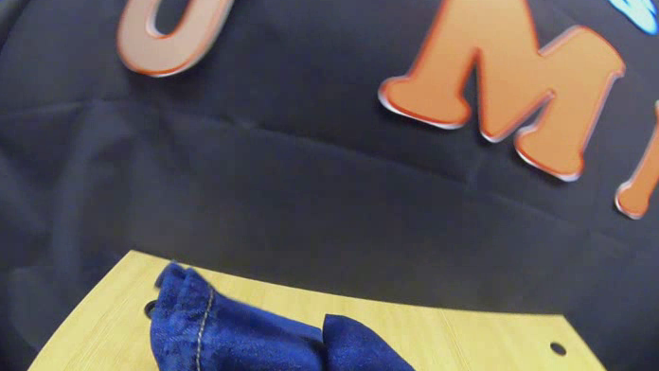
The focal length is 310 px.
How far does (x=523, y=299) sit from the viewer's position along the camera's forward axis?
598 mm

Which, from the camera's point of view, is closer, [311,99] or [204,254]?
[311,99]

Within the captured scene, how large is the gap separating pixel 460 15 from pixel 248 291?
66.0 cm

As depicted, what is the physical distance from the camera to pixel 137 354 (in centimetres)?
33.4

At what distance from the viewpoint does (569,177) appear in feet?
1.39

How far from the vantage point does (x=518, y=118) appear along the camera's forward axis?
388 mm

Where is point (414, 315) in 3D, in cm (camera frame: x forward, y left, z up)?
(58.0, -18.5, -31.5)

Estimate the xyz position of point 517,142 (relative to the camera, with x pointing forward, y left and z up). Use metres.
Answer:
(0.409, -0.292, 0.089)

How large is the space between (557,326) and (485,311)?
0.26 m

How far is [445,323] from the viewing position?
22.31 inches

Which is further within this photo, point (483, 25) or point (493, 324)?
point (493, 324)

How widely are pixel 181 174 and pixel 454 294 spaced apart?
2.049 feet

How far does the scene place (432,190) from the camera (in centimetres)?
47.1

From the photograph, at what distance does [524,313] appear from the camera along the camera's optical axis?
62.7 centimetres

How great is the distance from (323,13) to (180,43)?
0.21 meters

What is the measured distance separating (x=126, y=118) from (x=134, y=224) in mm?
253

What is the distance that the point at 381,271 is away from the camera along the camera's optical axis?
0.57m

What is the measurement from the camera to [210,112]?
0.43 m

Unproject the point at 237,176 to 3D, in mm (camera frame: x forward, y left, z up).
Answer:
(483, 151, 20)

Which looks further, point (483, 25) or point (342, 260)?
point (342, 260)

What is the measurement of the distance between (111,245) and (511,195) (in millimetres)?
822
